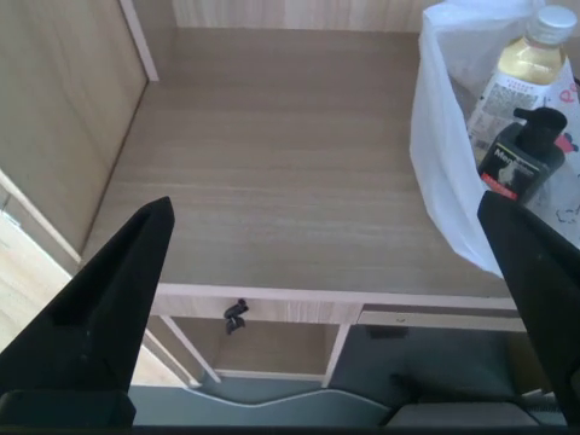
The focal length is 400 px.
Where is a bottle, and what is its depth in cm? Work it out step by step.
Position in the image: (533, 58)
Edges: (495, 72), (542, 96)
Span in pixels = √((542 − 495)² + (96 − 72)²) = 53 px
True span ≈ 5.6 cm
Depth = focal length × true span / span in pixels = 400 × 5.6 / 53 = 42.3 cm
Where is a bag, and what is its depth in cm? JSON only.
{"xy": [471, 28], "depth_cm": 50.9}
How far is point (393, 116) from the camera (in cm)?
56.7
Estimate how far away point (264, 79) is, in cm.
60.9
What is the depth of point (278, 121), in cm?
55.8
